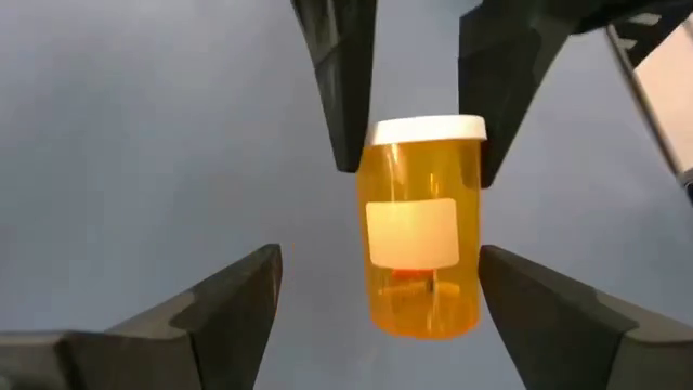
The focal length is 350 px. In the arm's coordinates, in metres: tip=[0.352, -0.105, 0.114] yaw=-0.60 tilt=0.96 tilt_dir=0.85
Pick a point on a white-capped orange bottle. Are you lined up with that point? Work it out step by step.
White-capped orange bottle: pixel (417, 177)
Going straight down, the gripper lands at: (382, 259)
Gap right in the image ≈ 0.006 m
Gap up in the image ≈ 0.015 m
Image right, in the arm's axes = (cos(yaw), sin(yaw)) = (cos(-0.60), sin(-0.60)) = (0.825, -0.565)
Image up, in the arm's axes = (-sin(yaw), cos(yaw)) = (0.565, 0.825)
Move = gap right · image right + gap up · image up = 0.006 · (0.825, -0.565) + 0.015 · (0.565, 0.825) = (0.013, 0.009) m
New position = tip + move = (0.352, -0.105) + (0.013, 0.009) = (0.365, -0.096) m
Distance to move = √(0.013² + 0.009²) = 0.016 m
Lined up (within 0.02 m)? 0.016 < 0.02, so yes
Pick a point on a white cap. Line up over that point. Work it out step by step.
White cap: pixel (436, 128)
Going straight down, the gripper lands at: (382, 259)
Gap right in the image ≈ 0.009 m
Gap up in the image ≈ 0.026 m
Image right, in the arm's axes = (cos(yaw), sin(yaw)) = (cos(-0.60), sin(-0.60)) = (0.825, -0.565)
Image up, in the arm's axes = (-sin(yaw), cos(yaw)) = (0.565, 0.825)
Move = gap right · image right + gap up · image up = 0.009 · (0.825, -0.565) + 0.026 · (0.565, 0.825) = (0.022, 0.016) m
New position = tip + move = (0.352, -0.105) + (0.022, 0.016) = (0.374, -0.089) m
Distance to move = √(0.022² + 0.016²) = 0.027 m
Lined up to begin with (within 0.02 m)? 0.027 ≥ 0.02, so no
